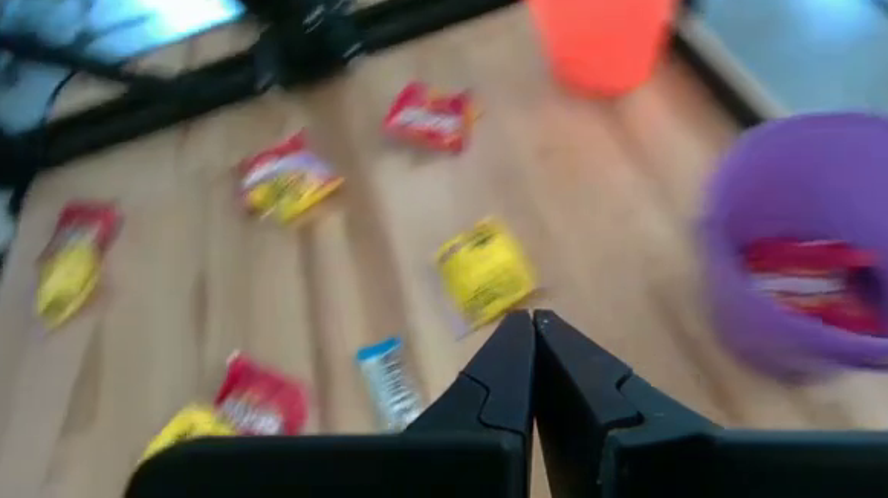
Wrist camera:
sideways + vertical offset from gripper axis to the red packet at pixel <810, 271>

right: 0.201 m, then down: 0.074 m

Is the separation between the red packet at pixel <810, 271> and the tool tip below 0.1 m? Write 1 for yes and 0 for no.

0

